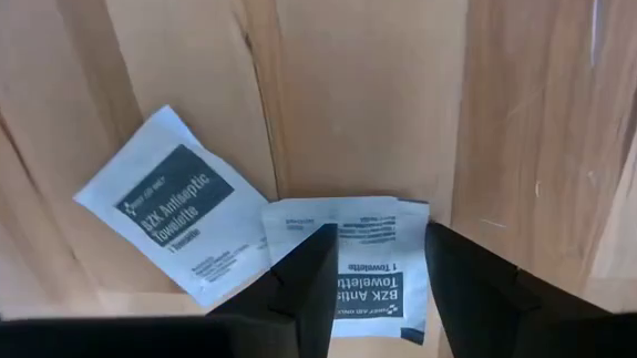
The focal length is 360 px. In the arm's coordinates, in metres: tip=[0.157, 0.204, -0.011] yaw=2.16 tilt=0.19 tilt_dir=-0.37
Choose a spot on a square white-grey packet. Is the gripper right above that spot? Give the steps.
Square white-grey packet: pixel (167, 195)
Going straight down, the gripper lands at: (388, 233)
Gap right in the image: about -0.070 m
Gap up in the image: about 0.008 m
Image right, in the arm's axes = (cos(yaw), sin(yaw)) = (cos(2.16), sin(2.16)) = (-0.556, 0.831)
Image up, in the arm's axes = (-sin(yaw), cos(yaw)) = (-0.831, -0.556)
Move = gap right * image right + gap up * image up = -0.070 * (-0.556, 0.831) + 0.008 * (-0.831, -0.556) = (0.032, -0.063) m
Goal = tip + move = (0.157, 0.204) + (0.032, -0.063) = (0.189, 0.141) m
Length of the move = sqrt(0.032^2 + (-0.063)^2) = 0.071 m
Lined up (within 0.02 m)? 0.071 >= 0.02, so no
